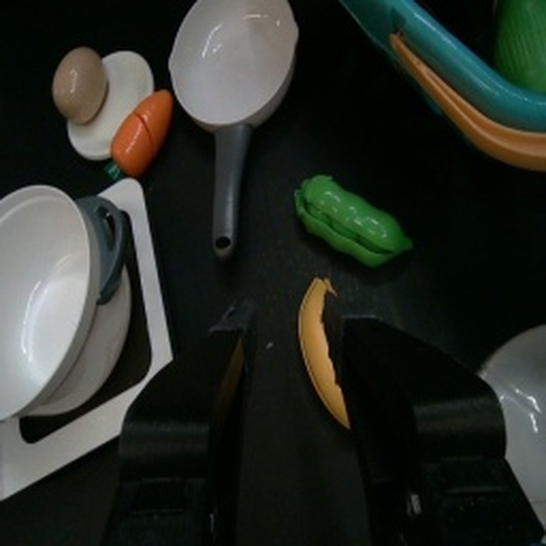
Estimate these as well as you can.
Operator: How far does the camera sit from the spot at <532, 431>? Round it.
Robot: 20 cm
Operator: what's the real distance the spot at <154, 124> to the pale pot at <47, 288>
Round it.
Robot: 14 cm
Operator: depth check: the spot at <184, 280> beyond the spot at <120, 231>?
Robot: yes
